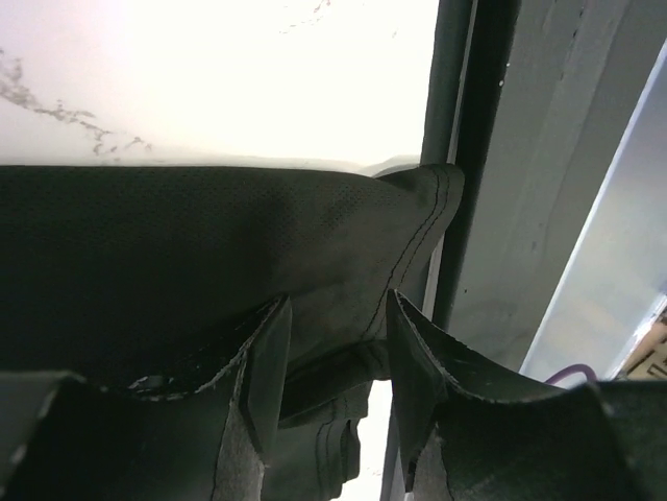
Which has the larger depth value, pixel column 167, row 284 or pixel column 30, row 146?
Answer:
pixel column 167, row 284
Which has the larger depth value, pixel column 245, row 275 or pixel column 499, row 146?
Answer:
pixel column 499, row 146
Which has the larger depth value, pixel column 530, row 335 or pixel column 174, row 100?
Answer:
pixel column 530, row 335
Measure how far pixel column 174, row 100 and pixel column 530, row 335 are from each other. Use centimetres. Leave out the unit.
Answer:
32.1
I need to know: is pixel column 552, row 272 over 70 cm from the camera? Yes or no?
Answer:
no
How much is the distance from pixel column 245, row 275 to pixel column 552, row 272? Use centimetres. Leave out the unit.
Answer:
23.6
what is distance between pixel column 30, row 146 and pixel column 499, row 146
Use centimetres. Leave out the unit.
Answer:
16.1
